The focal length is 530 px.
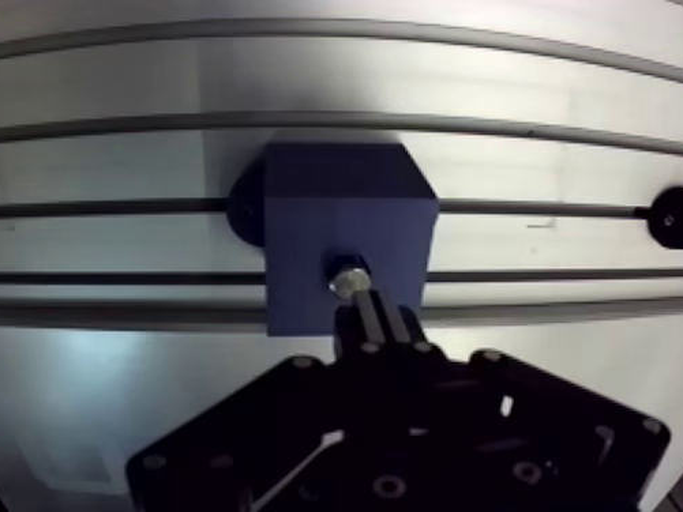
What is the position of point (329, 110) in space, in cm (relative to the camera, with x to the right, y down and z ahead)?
(-0.6, -7.6, 26.7)

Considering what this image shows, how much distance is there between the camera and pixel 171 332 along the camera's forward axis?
31.8 cm

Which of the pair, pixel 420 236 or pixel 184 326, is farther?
pixel 184 326

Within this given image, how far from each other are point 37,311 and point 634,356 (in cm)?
46.0

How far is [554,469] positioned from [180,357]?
284 millimetres

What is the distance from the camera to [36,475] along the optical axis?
392 millimetres

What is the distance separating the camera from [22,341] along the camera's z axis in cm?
30.9

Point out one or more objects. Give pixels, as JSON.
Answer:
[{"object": "bolt", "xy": [349, 282]}]

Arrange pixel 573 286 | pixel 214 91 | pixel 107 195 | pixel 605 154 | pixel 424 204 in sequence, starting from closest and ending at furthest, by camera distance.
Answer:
pixel 424 204, pixel 214 91, pixel 107 195, pixel 605 154, pixel 573 286

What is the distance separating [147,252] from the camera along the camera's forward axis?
0.299 m

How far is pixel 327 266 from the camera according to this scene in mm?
234

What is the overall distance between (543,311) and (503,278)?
0.045 m

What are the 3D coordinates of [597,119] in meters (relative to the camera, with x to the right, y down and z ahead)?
(0.157, -0.082, 0.283)

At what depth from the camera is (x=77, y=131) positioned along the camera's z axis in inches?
10.13

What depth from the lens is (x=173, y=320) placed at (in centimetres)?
32.0

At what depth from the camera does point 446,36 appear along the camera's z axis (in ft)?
0.844

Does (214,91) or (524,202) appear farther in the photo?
(524,202)

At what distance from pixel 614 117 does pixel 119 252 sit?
1.033ft
